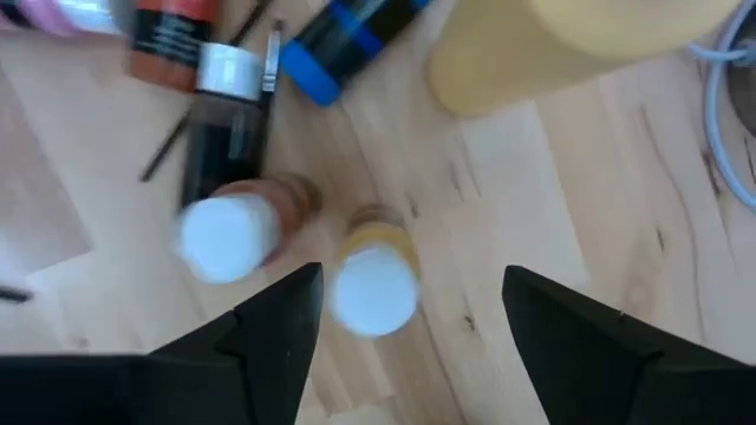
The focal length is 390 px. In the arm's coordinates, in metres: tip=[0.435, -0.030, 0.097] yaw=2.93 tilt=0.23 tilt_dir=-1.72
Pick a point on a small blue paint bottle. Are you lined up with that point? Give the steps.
Small blue paint bottle: pixel (356, 25)
Going straight down, the gripper lands at: (412, 269)
Error right in the image ≈ -0.021 m
Error up in the image ≈ 0.095 m
Image right, in the arm's axes = (cos(yaw), sin(yaw)) = (cos(2.93), sin(2.93)) = (-0.978, 0.210)
Image up, in the arm's axes = (-sin(yaw), cos(yaw)) = (-0.210, -0.978)
Move = error right * image right + error up * image up = -0.021 * (-0.978, 0.210) + 0.095 * (-0.210, -0.978) = (0.001, -0.097) m
Goal = tip + move = (0.435, -0.030) + (0.001, -0.097) = (0.436, -0.127) m
Length of the move = sqrt(0.001^2 + (-0.097)^2) = 0.097 m
Lined up (within 0.02 m)? 0.097 >= 0.02, so no
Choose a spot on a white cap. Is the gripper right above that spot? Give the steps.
White cap: pixel (229, 226)
Going straight down, the gripper lands at: (412, 269)
Error right in the image ≈ -0.055 m
Error up in the image ≈ 0.014 m
Image right, in the arm's axes = (cos(yaw), sin(yaw)) = (cos(2.93), sin(2.93)) = (-0.978, 0.210)
Image up, in the arm's axes = (-sin(yaw), cos(yaw)) = (-0.210, -0.978)
Move = error right * image right + error up * image up = -0.055 * (-0.978, 0.210) + 0.014 * (-0.210, -0.978) = (0.051, -0.025) m
Goal = tip + move = (0.435, -0.030) + (0.051, -0.025) = (0.486, -0.055) m
Length of the move = sqrt(0.051^2 + (-0.025)^2) = 0.057 m
Lined up (within 0.02 m)? 0.057 >= 0.02, so no
